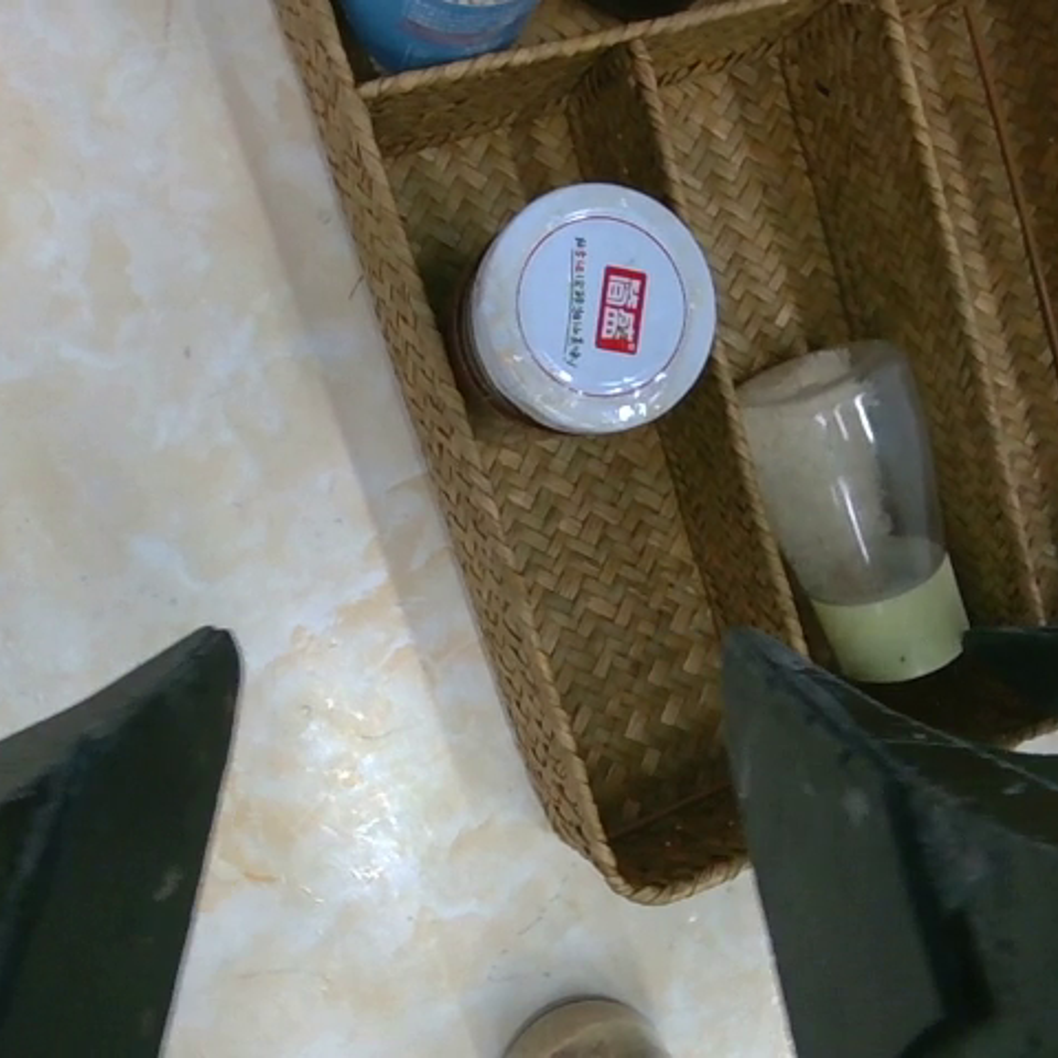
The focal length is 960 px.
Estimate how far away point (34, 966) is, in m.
0.080
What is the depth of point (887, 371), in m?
0.300
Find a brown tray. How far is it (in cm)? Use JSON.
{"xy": [891, 148], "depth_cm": 30.6}
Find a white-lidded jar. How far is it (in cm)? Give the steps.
Location: (587, 298)
Edges: (529, 419), (658, 203)
Size in the image = √((658 - 529)² + (419 - 203)²) = 252 px
True size ≈ 6.3 cm
Distance from the camera = focal length × true size / size in the image = 960 × 6.3 / 252 = 24.0 cm
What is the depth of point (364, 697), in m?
0.327
